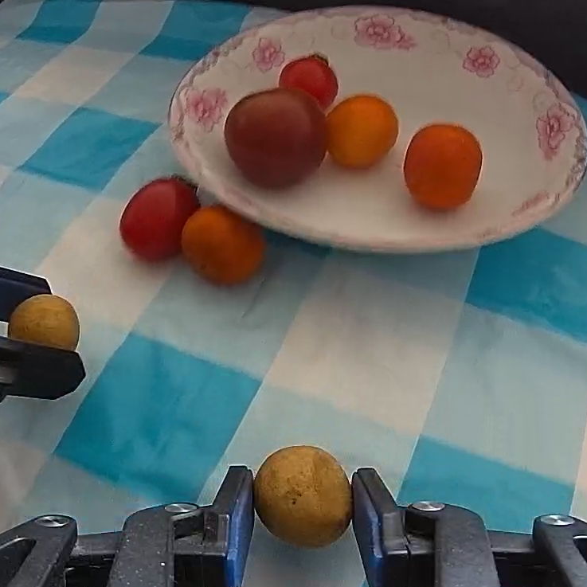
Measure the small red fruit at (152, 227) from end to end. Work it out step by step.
Physical size ≈ 3.5 cm
Edges: (140, 257), (175, 176)
Size in the image = sqrt((175 - 140)^2 + (257 - 176)^2) = 88 px
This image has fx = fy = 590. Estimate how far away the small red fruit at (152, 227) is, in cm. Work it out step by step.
Depth = focal length * physical size / size in the image = 590 * 3.5 / 88 = 23.5 cm
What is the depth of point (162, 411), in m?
0.196
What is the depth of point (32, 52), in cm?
33.1
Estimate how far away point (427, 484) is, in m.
0.180
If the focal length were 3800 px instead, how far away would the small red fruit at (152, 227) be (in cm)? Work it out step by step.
Depth = focal length * physical size / size in the image = 3800 * 3.5 / 88 = 151.1 cm
